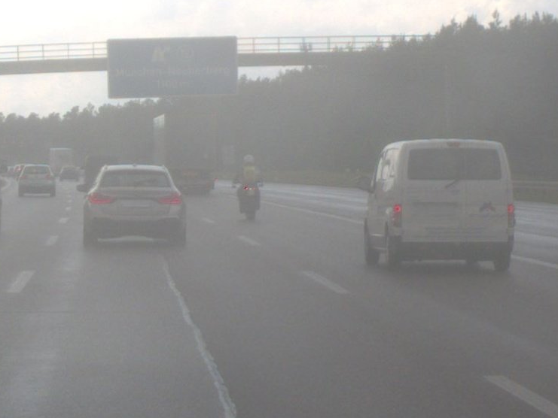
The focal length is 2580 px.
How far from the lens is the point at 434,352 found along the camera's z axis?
34076 mm

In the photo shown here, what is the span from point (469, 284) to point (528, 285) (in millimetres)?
779

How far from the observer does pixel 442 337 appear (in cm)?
3408

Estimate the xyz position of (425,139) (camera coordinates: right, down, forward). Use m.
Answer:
(1.93, -0.91, 34.04)

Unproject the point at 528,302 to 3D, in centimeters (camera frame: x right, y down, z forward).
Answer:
(328, 123, 3417)

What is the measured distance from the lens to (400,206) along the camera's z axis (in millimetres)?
34222

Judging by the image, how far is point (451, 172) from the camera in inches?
1342

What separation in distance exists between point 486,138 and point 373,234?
194 centimetres

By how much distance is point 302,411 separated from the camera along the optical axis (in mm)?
15622

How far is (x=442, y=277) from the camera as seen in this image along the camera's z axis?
3408cm

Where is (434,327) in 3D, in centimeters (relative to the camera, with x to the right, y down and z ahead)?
(204, 155, 3414)

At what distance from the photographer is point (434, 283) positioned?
34129 mm

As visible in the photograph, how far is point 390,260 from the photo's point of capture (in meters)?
34.1

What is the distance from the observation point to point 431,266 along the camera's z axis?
34265 mm
